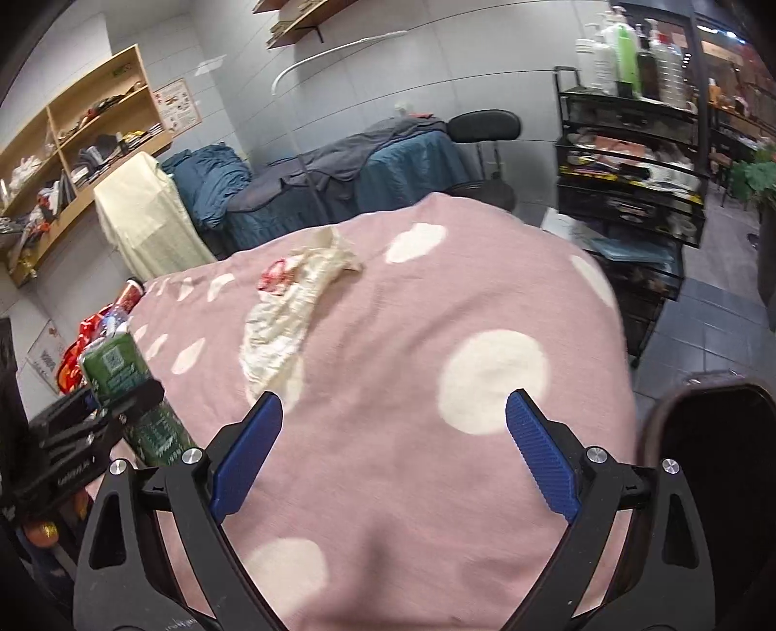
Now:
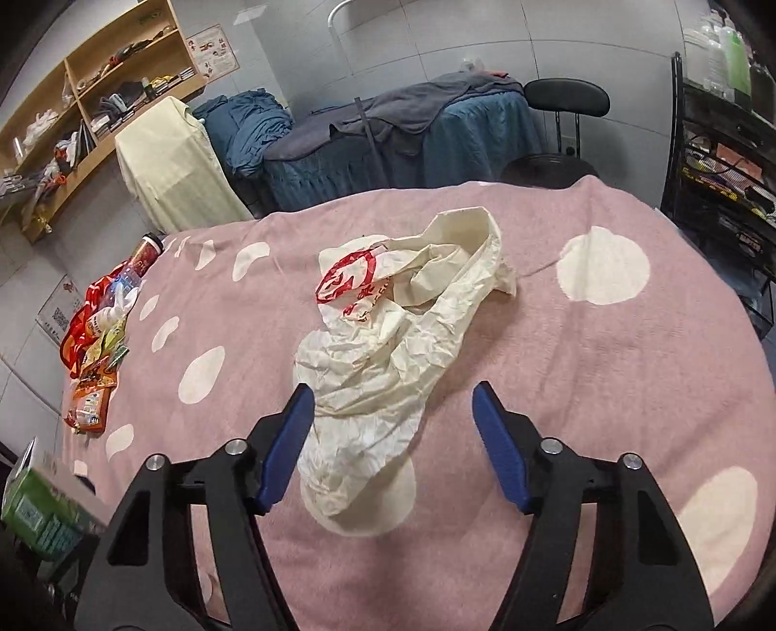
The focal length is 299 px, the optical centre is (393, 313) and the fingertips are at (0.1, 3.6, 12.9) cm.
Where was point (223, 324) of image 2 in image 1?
[202, 326]
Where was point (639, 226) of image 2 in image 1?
[453, 216]
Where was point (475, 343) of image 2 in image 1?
[334, 296]
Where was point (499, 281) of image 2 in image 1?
[345, 262]
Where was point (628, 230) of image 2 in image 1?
[443, 220]
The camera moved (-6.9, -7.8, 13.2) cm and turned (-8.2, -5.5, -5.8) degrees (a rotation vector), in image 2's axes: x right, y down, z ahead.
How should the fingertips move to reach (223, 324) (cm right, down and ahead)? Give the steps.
Match in image 1: (202, 326)
Lens distortion: noticeable, but triangulation still works here
Without the rotation = (202, 326) rotated by (8.2, 5.5, 5.8) degrees = (241, 266)
Shift in y = 266 - 324 = -58 px
Pixels from centre = 266 - 313 = -47 px
Depth = (focal length · move down - pixels from centre · move ahead) / shift = (299 · (-7.8) - (-47) · 13.2) / (-58) = (-2332.2 - (-620.4)) / (-58) = -1711.8 / (-58) = 29.5 cm
Right of the camera ≈ -19.0 cm
Down from the camera ≈ 1.2 cm
From the fingertips = (right, down, depth) - fingertips = (-19.0, 1.2, 29.5) - (0.1, 3.6, 12.9) = (-19.1, -2.4, 16.6) cm
Between the fingers? no
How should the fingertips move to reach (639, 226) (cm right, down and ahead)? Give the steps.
Match in image 1: (453, 216)
Lens distortion: too large to triangulate
Estimated depth ≈ 15.2 cm
Right of the camera ≈ 17.5 cm
Down from the camera ≈ -6.2 cm
From the fingertips = (right, down, depth) - fingertips = (17.5, -6.2, 15.2) - (0.1, 3.6, 12.9) = (17.4, -9.8, 2.3) cm
Between the fingers? no
